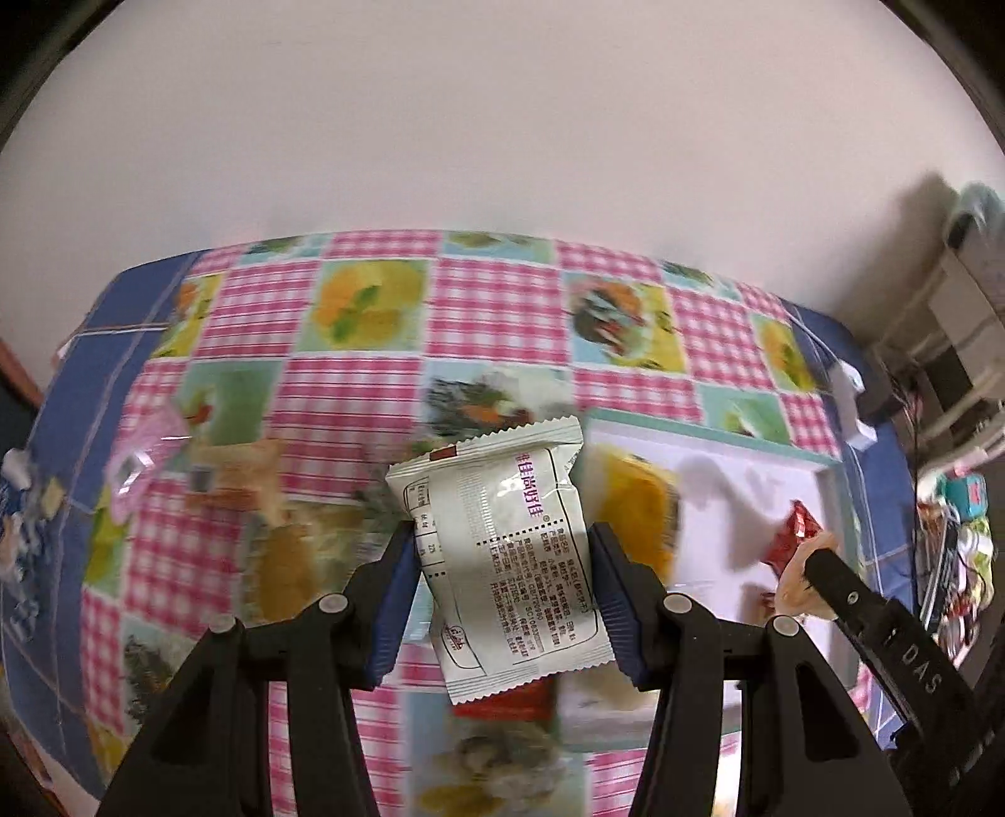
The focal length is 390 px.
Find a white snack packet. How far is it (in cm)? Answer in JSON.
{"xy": [506, 560], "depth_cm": 10.5}
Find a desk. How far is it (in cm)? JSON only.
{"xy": [377, 302], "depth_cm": 33.3}
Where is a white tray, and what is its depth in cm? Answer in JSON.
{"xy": [742, 478], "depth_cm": 29.1}
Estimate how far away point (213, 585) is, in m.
0.206
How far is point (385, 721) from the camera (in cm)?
18.5
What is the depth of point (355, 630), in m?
0.068
